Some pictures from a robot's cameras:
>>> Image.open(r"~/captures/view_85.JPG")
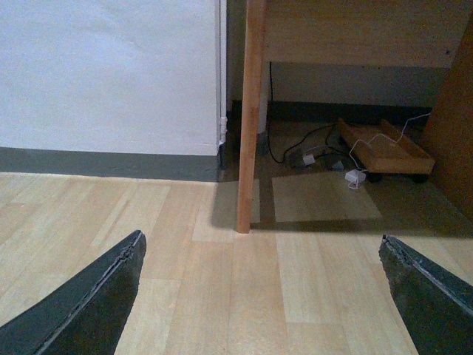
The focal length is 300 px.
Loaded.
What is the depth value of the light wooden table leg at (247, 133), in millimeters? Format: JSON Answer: {"value_mm": 698}
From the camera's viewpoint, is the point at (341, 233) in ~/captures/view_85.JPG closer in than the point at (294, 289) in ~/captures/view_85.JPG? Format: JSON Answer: {"value": false}
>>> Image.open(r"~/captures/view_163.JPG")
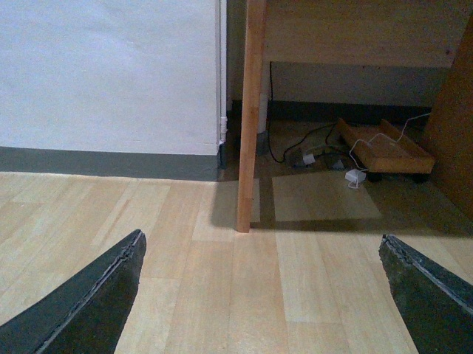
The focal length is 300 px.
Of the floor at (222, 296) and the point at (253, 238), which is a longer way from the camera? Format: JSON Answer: {"value": "point at (253, 238)"}
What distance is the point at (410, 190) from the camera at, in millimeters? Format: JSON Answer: {"value_mm": 1092}
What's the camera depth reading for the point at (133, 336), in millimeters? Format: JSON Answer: {"value_mm": 595}
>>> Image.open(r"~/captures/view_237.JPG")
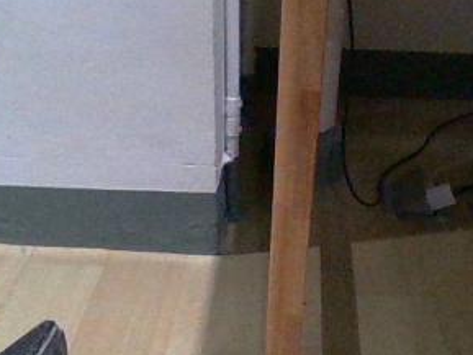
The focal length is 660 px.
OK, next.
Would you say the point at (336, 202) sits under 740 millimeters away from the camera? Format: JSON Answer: {"value": false}
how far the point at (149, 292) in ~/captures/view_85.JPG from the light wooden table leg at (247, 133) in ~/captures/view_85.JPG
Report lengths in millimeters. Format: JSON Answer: {"value_mm": 440}
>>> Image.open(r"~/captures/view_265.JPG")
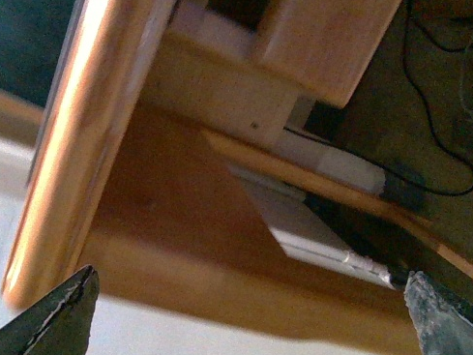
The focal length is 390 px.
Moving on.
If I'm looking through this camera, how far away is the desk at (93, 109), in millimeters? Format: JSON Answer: {"value_mm": 141}
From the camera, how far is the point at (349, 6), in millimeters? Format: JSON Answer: {"value_mm": 158}
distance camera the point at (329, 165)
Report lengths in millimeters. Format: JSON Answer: {"value_mm": 833}
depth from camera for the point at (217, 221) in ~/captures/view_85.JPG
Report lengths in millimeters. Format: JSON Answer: {"value_mm": 918}
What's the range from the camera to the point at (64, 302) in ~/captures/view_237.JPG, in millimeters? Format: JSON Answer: {"value_mm": 916}
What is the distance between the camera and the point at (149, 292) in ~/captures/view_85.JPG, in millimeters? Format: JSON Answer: {"value_mm": 690}
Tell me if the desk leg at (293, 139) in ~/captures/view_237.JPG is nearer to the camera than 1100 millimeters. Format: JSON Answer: {"value": true}
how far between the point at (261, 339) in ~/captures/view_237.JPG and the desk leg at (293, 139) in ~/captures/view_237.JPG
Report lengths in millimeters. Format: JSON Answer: {"value_mm": 354}
